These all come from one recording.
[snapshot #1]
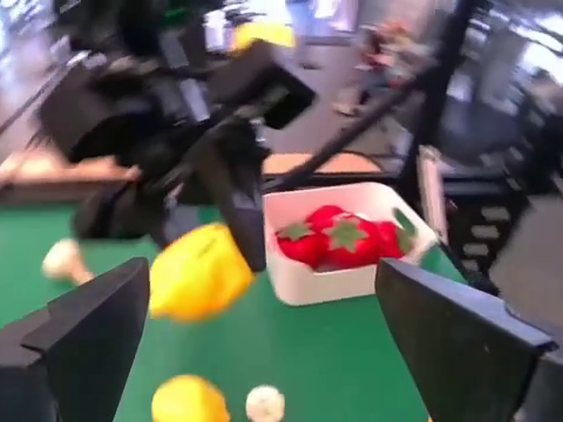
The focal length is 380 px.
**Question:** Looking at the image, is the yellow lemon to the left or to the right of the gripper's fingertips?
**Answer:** left

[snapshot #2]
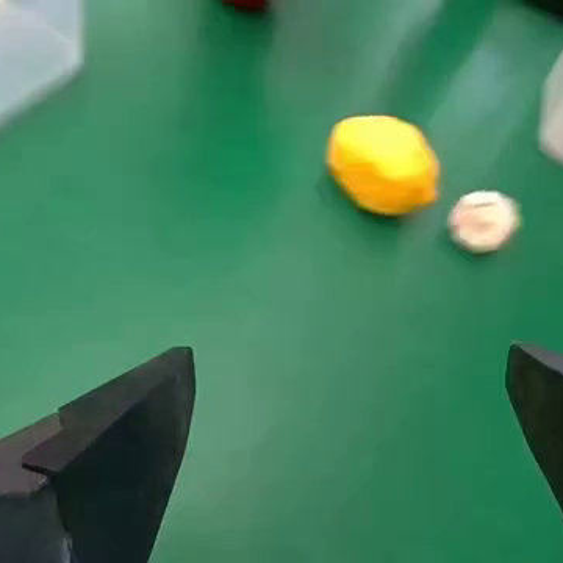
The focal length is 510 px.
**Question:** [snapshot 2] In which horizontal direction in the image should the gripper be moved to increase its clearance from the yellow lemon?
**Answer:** left

